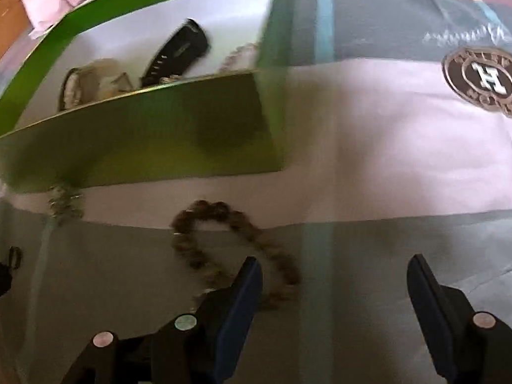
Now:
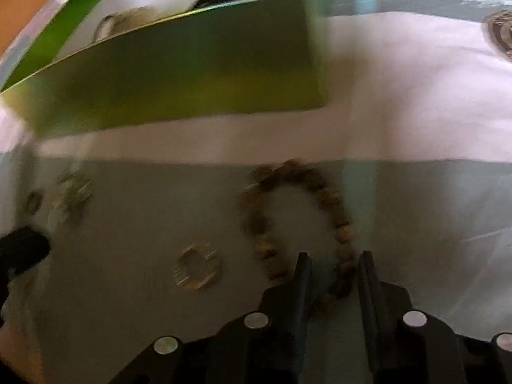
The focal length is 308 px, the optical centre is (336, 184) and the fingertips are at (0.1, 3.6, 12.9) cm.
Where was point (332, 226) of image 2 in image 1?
[286, 284]
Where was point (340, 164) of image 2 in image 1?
[298, 229]
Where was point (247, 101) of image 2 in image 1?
[208, 164]
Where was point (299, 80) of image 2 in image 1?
[258, 142]
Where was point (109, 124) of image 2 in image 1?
[79, 184]
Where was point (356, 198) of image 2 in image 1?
[314, 262]
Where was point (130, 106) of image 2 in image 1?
[98, 169]
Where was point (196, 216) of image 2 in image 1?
[168, 280]
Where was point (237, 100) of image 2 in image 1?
[199, 163]
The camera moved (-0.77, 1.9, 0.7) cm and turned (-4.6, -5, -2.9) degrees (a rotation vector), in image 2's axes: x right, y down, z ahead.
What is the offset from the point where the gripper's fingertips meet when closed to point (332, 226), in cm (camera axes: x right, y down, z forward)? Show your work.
Same point in image 1: (286, 284)
Lens distortion: too large to triangulate
Depth ≈ 13.7 cm
Right of the camera = (x − centre x) × depth / focal length = (332 − 336) × 13.7 / 308 = -0.2 cm
Down from the camera = (y − centre y) × depth / focal length = (226 − 184) × 13.7 / 308 = 1.9 cm
From the fingertips = (right, down, depth) − fingertips = (-0.2, 1.9, 13.7) − (0.1, 3.6, 12.9) = (-0.3, -1.7, 0.8) cm
Between the fingers? maybe
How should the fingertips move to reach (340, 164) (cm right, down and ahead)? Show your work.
Same point in image 1: (298, 229)
Lens distortion: small
Without the rotation = (298, 229) rotated by (4.6, 5, 2.9) degrees = (324, 202)
Parallax in y = 202 − 164 = 38 px
Pixels from centre = 202 − 184 = 18 px
Depth = (focal length × move down − pixels from centre × move ahead) / parallax = (308 × 1.9 − 18 × 0.7) / 38 = (585.2 − 12.6) / 38 = 572.6 / 38 = 15.1 cm
Right of the camera = (x − centre x) × depth / focal length = (340 − 336) × 15.1 / 308 = 0.2 cm
Down from the camera = (y − centre y) × depth / focal length = (164 − 184) × 15.1 / 308 = -1.0 cm
From the fingertips = (right, down, depth) − fingertips = (0.2, -1.0, 15.1) − (0.1, 3.6, 12.9) = (0.1, -4.6, 2.2) cm
Between the fingers? no
